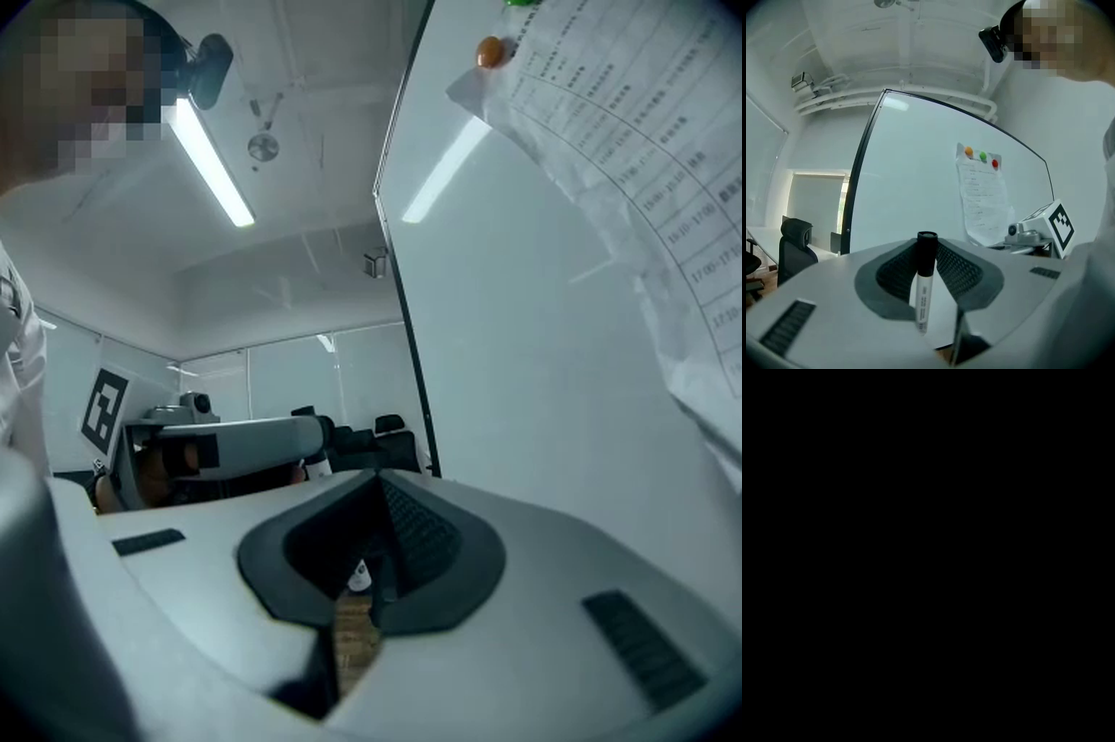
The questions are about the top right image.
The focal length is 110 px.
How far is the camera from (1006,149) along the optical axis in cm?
42.3

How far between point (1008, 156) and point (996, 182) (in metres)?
0.18

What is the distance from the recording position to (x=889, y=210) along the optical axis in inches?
8.56

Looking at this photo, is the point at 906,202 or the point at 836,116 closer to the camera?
the point at 906,202

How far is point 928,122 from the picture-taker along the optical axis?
12.36 inches

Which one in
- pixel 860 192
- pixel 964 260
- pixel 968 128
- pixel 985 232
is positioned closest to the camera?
pixel 964 260

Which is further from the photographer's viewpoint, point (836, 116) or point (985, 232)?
point (836, 116)

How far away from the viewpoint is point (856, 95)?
3.743 feet

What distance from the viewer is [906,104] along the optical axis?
1.009 ft

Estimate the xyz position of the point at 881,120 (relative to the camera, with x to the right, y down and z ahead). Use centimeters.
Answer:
(-13.8, -18.4, 26.4)

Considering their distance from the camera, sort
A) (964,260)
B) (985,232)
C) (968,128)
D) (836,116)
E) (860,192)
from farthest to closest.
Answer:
(836,116), (968,128), (985,232), (860,192), (964,260)

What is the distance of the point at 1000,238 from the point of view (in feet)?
0.88

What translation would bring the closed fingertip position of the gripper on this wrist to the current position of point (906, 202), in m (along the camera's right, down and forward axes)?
(-0.056, -0.013, 0.123)

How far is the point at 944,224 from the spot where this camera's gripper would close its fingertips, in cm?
14.6

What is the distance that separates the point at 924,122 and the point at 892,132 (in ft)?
0.34

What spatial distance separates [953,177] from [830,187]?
1.70m

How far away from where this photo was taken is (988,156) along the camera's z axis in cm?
36.4

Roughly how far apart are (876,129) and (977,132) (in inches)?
13.76

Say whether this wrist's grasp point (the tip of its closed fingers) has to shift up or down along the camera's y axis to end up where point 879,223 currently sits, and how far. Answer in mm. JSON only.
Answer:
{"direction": "down", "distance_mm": 27}

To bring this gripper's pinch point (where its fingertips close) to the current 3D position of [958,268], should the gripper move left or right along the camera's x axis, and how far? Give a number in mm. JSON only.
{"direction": "right", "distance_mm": 19}

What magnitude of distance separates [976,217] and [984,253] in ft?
0.71

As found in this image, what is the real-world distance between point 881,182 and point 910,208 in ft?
0.28

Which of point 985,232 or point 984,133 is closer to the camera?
point 985,232

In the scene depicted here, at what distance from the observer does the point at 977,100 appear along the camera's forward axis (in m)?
1.24

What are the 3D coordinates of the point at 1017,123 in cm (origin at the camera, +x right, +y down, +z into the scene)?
(132.5, -91.3, 127.0)

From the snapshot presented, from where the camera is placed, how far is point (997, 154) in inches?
14.27

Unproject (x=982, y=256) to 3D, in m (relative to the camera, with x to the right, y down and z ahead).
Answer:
(0.039, 0.053, 0.067)
